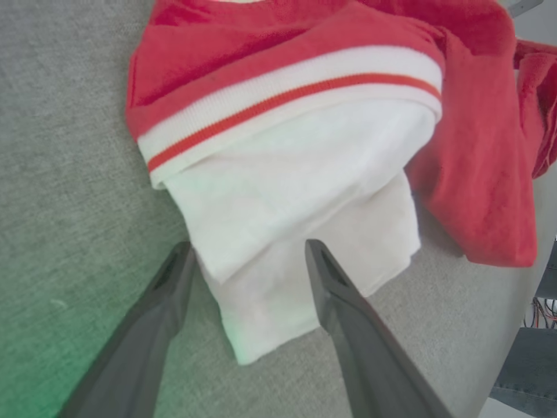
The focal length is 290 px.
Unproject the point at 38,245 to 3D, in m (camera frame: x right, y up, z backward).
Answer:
(-0.076, -0.012, -0.083)

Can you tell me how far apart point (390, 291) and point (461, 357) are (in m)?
0.106

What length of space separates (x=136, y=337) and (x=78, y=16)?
12.1 centimetres

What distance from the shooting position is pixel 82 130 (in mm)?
95

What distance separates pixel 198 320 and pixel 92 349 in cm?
3.6

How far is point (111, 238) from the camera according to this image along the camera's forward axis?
0.312ft

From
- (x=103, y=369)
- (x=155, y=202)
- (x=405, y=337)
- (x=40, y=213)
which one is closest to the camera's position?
(x=103, y=369)

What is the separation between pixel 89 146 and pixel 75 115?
0.012 metres

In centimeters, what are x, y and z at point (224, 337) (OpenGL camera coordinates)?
(-2.2, -5.2, -11.4)

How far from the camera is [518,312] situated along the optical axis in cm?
30.6

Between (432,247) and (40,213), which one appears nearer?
(40,213)

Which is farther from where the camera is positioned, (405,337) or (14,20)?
(405,337)

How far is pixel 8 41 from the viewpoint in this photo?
8.6 cm

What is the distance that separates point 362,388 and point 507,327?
1.009ft

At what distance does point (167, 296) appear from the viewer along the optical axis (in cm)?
7.5

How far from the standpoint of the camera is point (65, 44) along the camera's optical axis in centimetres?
9.6

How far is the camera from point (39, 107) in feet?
0.291

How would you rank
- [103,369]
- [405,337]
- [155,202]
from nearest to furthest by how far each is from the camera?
[103,369] → [155,202] → [405,337]

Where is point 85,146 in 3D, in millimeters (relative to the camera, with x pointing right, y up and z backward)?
(-69, 22, -95)

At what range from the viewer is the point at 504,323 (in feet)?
0.915

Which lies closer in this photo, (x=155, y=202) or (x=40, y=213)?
(x=40, y=213)

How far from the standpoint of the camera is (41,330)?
0.266 ft
